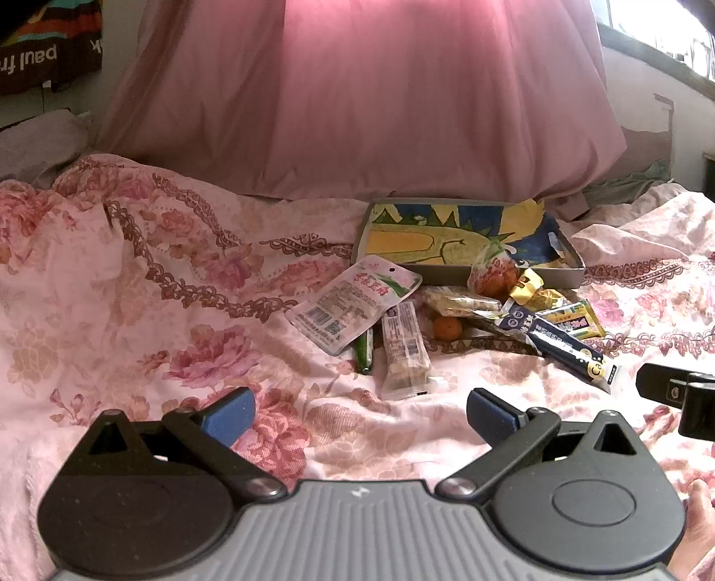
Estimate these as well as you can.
Which of these two is further from the camera: point (480, 35), point (443, 498)? Reply in plain English.
Looks like point (480, 35).

How big is the depth gap between point (330, 270) and point (254, 386)? Reply in plain English.
Point (330, 270) is farther by 0.201m.

Give an estimate of the distance between point (480, 35) and point (330, 270). Reply in plain English.
roughly 0.620m

Which one is farther, camera-wise: point (487, 116) or point (80, 264)? Reply in plain English.
That's point (487, 116).

